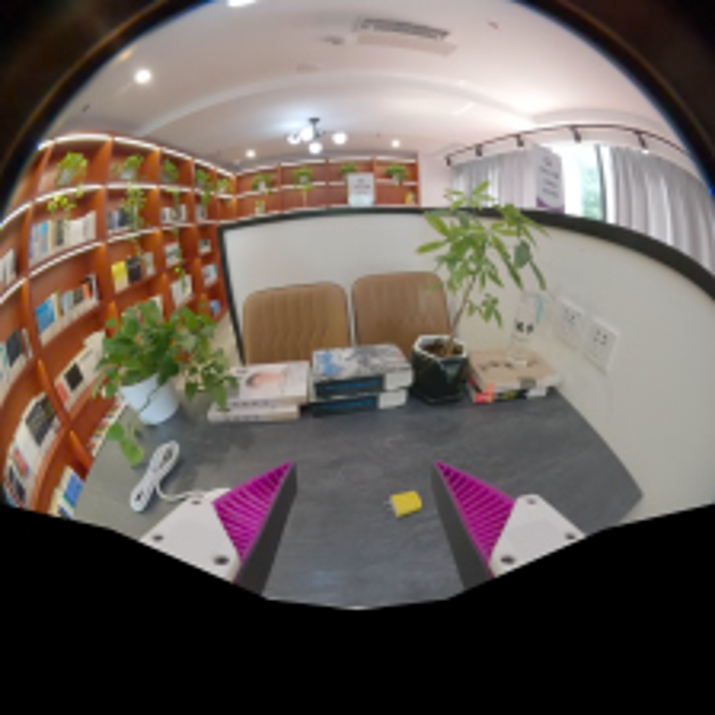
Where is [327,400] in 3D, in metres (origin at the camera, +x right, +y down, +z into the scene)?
(-0.064, 0.091, 0.573)

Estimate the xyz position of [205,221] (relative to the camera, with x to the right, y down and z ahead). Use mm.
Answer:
(-2089, -1848, 3078)

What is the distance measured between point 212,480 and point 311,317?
733 millimetres

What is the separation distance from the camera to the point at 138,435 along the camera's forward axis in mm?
506

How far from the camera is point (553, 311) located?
0.57 m

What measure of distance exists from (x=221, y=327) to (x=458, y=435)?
146.29 inches

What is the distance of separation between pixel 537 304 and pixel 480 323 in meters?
0.51

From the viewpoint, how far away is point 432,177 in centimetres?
398.7

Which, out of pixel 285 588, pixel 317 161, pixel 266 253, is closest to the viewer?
pixel 285 588

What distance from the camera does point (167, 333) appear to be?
506mm

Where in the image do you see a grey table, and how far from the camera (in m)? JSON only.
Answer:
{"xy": [352, 464], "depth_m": 0.465}

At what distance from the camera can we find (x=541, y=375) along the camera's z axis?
584mm

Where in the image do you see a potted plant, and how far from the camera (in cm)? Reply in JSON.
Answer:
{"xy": [154, 352], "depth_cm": 47.2}

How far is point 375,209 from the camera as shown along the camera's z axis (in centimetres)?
142.6

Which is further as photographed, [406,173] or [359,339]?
[406,173]

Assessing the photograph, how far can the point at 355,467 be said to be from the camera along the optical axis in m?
0.46

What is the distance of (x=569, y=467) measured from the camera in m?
0.38

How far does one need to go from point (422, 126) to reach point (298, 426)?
145.97 inches

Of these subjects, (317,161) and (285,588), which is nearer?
(285,588)

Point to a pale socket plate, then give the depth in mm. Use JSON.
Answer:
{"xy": [592, 330], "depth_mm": 443}

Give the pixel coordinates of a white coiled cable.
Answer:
(151, 474)
